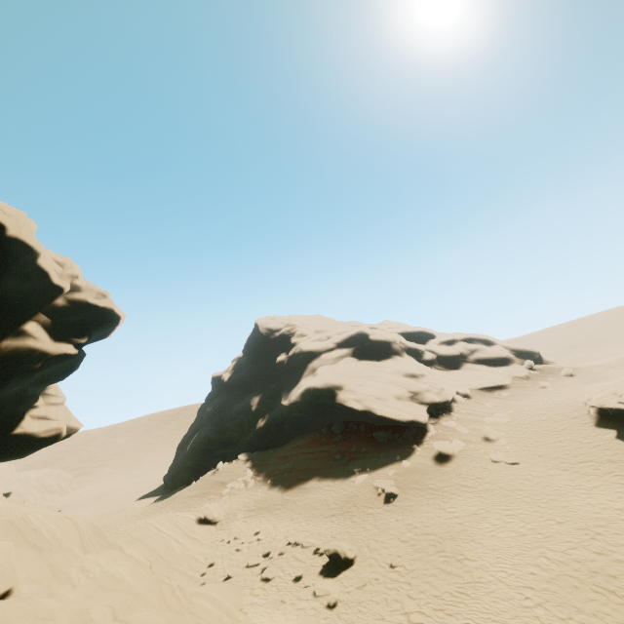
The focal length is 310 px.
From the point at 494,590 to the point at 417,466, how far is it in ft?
36.7

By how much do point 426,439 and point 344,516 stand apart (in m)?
9.41

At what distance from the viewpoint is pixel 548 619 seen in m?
9.50

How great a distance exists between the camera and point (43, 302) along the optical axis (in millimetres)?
9117

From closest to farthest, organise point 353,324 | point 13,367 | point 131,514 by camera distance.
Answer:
point 13,367, point 131,514, point 353,324

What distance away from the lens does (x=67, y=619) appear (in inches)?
264

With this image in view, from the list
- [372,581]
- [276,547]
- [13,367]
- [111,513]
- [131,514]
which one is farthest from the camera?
[111,513]

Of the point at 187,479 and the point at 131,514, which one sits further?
the point at 187,479

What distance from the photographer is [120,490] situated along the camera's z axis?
5584cm

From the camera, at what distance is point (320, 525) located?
19172mm

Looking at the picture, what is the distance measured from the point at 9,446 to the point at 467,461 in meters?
24.1

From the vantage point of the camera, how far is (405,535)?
15711 mm

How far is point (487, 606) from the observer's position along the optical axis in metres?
10.4

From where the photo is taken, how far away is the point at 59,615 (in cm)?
675

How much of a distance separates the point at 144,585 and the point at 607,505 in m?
20.0

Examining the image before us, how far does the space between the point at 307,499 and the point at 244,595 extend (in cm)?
896

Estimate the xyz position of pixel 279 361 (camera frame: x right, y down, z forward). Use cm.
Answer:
(-466, 702, 4447)

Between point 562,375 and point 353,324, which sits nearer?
point 562,375

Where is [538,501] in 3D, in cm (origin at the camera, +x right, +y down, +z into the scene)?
(1139, 953, 1568)

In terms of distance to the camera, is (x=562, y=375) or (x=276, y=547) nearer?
(x=276, y=547)

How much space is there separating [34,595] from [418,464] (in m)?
20.9

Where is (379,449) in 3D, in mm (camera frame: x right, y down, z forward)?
(5603, 11407, 25797)

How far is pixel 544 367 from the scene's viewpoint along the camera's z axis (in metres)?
37.2
